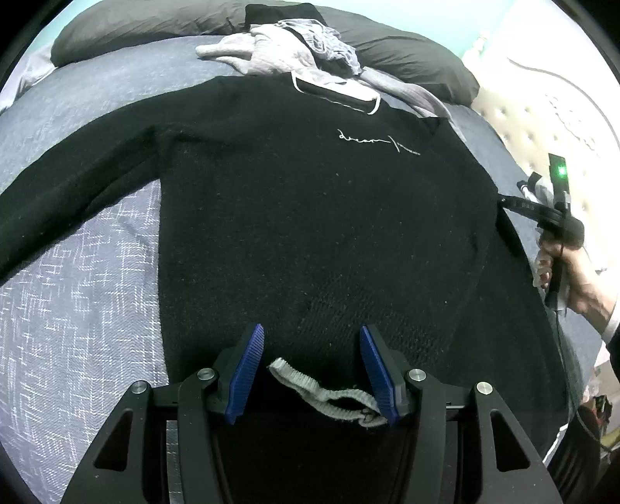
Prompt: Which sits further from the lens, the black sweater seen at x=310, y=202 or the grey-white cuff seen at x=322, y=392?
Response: The black sweater.

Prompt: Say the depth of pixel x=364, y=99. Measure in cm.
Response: About 35.1 centimeters.

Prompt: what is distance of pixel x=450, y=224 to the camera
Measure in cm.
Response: About 20.6 centimeters.

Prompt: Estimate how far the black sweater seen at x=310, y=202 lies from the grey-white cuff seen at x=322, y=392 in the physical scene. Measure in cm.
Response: About 12.4 centimeters.

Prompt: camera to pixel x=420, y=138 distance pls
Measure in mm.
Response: About 314 millimeters.

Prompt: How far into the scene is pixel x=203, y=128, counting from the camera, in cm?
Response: About 15.3 centimeters.

